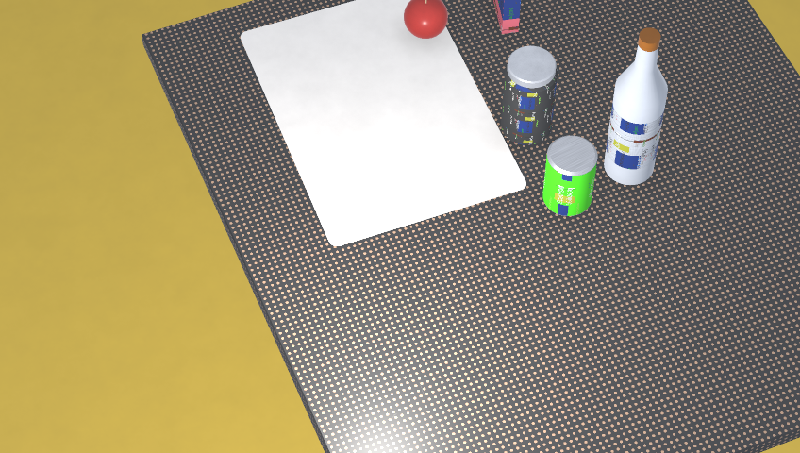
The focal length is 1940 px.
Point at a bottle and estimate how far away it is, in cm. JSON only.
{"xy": [637, 115], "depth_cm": 279.9}
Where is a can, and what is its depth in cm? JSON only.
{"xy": [570, 176], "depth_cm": 281.6}
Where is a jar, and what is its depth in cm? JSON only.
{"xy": [528, 95], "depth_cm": 287.5}
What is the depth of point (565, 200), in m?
2.866
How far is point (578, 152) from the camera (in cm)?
283.4
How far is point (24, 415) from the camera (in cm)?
343.1
